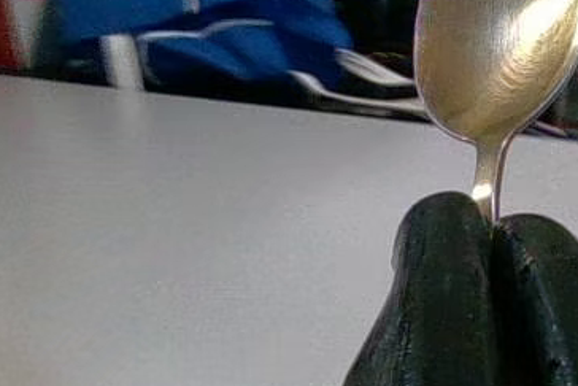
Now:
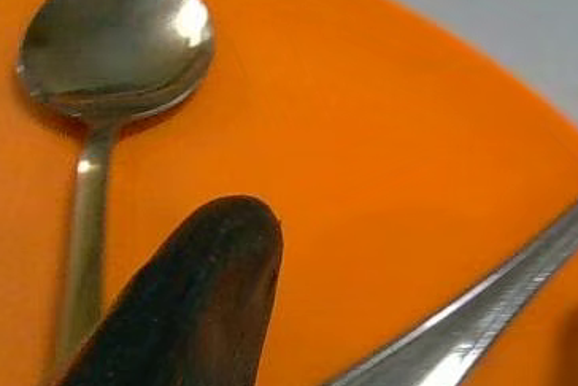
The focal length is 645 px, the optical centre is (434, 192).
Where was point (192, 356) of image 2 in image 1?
on the gripper
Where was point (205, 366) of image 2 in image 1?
on the gripper
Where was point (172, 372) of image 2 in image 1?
on the gripper
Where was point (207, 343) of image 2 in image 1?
on the gripper
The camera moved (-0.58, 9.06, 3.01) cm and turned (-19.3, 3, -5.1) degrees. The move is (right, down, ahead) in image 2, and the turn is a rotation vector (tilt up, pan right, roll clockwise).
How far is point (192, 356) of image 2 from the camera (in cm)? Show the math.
Match in image 1: it moves with the camera, so can't triangulate
Depth by eye ≈ 6.5 cm
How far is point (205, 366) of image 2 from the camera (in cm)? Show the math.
Match in image 1: it moves with the camera, so can't triangulate
Depth by eye ≈ 6.8 cm
